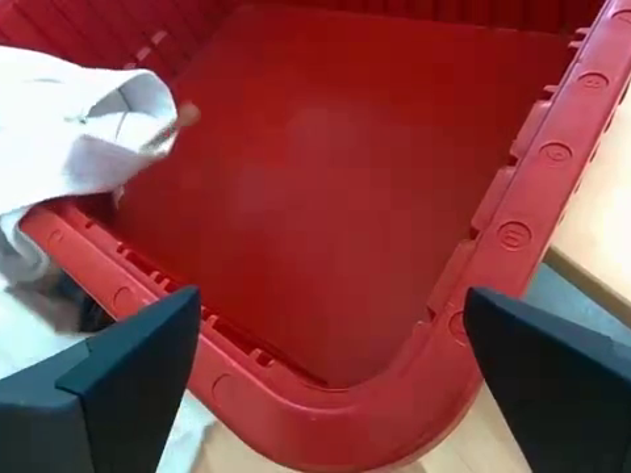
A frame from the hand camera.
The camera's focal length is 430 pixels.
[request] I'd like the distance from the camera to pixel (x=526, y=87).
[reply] 310 millimeters
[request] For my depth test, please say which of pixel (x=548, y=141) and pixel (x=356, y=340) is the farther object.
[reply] Pixel (x=356, y=340)
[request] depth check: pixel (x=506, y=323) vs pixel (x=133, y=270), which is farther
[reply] Pixel (x=133, y=270)
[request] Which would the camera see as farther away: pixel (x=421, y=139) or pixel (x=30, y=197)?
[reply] Pixel (x=421, y=139)
